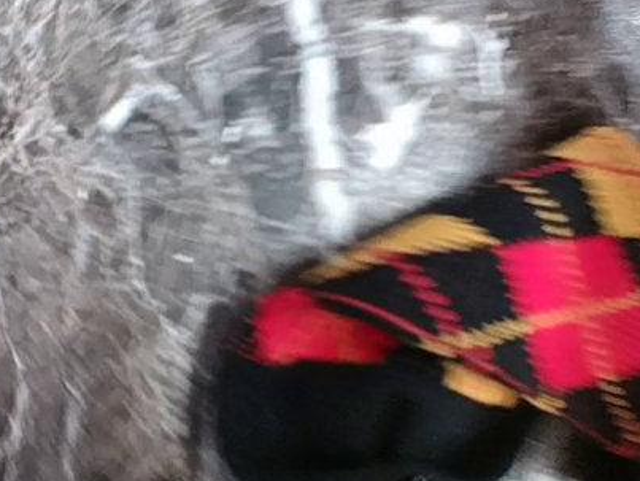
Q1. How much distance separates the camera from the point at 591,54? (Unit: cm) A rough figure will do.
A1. 14 cm

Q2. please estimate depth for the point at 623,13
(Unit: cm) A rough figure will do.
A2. 15 cm

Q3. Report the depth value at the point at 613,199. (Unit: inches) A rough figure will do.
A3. 4 in

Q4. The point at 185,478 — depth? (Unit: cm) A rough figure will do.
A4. 10 cm

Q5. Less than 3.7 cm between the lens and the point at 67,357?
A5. Nope

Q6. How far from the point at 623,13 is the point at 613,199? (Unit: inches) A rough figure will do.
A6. 3 in

